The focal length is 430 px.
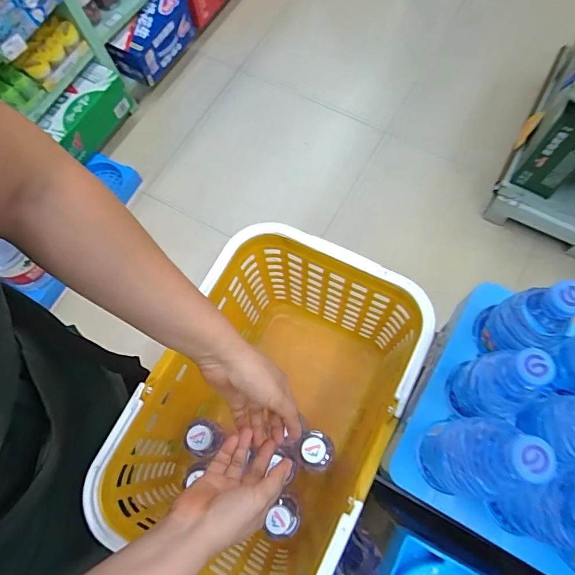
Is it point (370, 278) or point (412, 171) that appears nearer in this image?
point (370, 278)

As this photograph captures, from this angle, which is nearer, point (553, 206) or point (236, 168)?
point (553, 206)

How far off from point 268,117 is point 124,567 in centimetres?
164.5

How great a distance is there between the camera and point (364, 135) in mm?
1557

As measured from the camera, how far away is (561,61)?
1378mm

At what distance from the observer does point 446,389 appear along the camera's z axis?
474 mm

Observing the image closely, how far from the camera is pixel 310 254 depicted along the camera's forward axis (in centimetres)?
59.5

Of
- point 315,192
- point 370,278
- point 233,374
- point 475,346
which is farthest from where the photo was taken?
point 315,192

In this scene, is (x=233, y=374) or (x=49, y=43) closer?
(x=233, y=374)

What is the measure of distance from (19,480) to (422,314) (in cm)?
44.8

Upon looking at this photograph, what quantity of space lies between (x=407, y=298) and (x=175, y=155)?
61.05 inches

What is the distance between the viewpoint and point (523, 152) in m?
1.230

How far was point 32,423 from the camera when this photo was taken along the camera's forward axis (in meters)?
0.388

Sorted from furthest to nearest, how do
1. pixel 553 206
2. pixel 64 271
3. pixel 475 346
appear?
1. pixel 553 206
2. pixel 475 346
3. pixel 64 271

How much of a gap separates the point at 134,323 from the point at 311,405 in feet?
1.439

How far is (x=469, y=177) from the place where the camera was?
138.8cm

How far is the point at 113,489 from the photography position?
517mm

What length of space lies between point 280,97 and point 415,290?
52.74 inches

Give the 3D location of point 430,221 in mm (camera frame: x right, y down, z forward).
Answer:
(525, -239, 1545)

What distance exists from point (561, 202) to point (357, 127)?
0.716m

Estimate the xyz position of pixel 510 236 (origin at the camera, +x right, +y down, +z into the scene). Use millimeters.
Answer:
(733, -165, 1377)

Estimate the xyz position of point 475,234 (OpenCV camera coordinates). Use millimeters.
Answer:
(651, -179, 1455)

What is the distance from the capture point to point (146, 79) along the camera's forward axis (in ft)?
5.012
